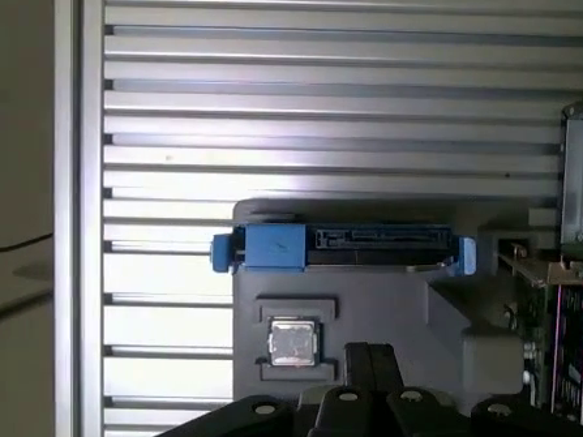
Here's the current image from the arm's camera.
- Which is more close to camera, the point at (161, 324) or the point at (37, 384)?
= point at (161, 324)
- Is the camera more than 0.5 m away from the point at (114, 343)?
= no
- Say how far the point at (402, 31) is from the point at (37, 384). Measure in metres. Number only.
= 1.205
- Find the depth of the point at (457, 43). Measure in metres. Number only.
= 0.367
